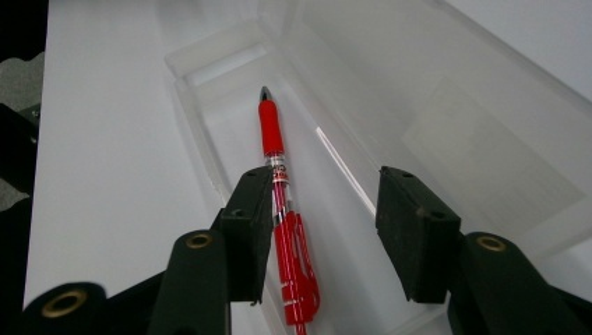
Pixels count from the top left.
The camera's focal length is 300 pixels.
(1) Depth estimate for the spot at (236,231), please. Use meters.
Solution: Maybe 0.072 m.
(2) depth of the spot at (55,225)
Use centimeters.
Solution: Close to 17.8 cm.
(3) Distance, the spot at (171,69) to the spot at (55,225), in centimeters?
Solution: Around 12.4 cm.
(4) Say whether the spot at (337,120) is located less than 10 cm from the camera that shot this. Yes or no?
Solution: No.
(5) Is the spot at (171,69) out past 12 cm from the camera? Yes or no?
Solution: Yes.
